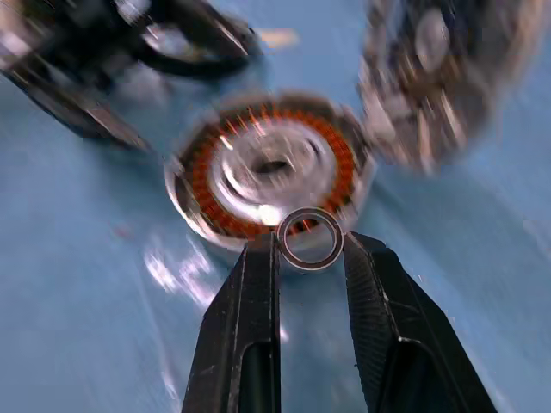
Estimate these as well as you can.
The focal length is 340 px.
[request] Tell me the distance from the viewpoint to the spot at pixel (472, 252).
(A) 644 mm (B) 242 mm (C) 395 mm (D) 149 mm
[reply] D
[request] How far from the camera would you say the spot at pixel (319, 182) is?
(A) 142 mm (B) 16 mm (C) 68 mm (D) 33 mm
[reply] A
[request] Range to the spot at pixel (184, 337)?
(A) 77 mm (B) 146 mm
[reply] B
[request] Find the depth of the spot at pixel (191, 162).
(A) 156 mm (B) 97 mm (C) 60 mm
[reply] A
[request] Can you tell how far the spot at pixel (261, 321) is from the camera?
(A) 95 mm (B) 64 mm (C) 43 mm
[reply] B
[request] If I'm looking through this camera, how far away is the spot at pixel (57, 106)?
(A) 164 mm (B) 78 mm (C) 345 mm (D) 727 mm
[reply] A
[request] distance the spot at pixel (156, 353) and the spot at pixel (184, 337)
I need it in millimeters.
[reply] 13 mm
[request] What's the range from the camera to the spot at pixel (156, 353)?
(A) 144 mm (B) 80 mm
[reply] A
